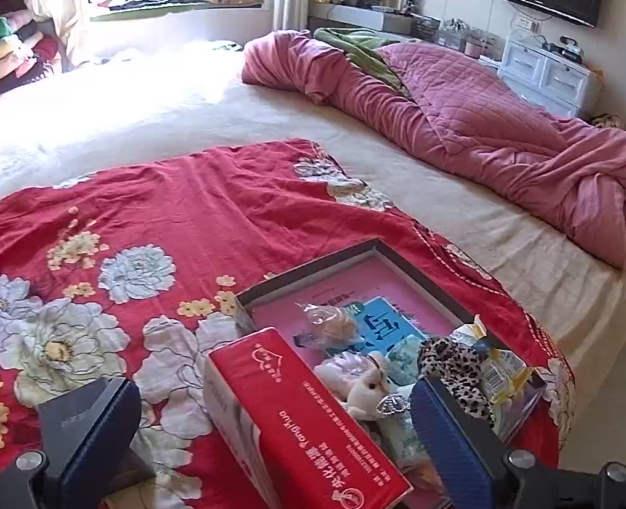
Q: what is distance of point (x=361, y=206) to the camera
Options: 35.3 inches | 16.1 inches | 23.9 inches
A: 23.9 inches
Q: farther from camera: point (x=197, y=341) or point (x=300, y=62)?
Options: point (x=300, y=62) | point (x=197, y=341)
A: point (x=300, y=62)
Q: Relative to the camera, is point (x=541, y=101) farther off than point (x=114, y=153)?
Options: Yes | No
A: Yes
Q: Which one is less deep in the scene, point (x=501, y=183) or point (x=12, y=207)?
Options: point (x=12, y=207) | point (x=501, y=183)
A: point (x=12, y=207)
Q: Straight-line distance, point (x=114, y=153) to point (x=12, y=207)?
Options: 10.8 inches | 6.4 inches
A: 10.8 inches
